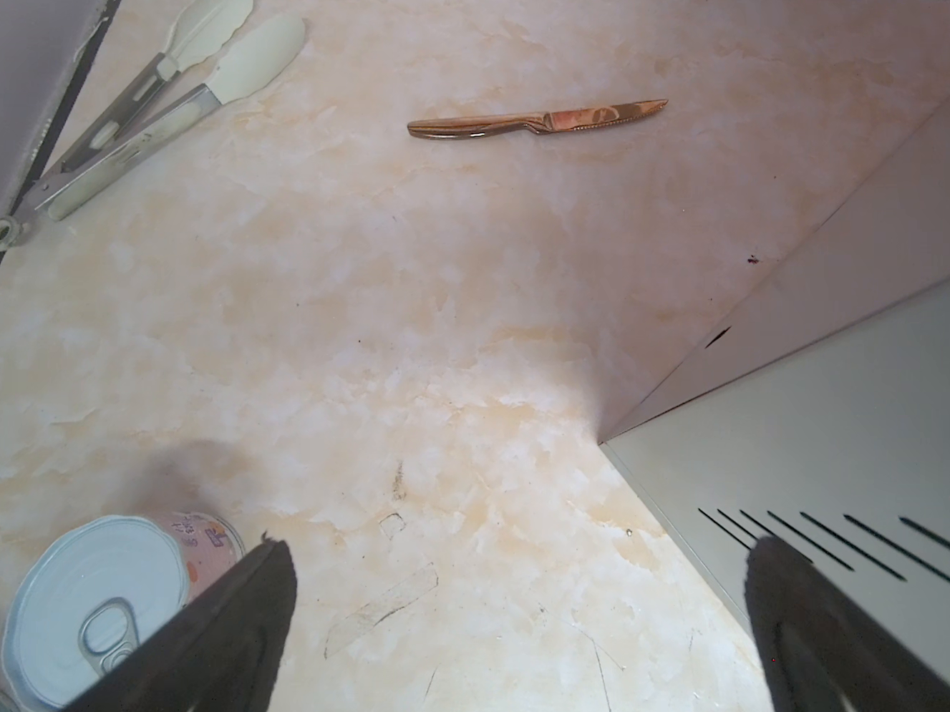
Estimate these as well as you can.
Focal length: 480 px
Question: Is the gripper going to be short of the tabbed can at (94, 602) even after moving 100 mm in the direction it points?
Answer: no

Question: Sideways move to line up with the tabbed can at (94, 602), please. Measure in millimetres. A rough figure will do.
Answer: left 187 mm

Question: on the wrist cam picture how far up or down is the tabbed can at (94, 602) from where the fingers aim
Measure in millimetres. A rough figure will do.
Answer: down 123 mm

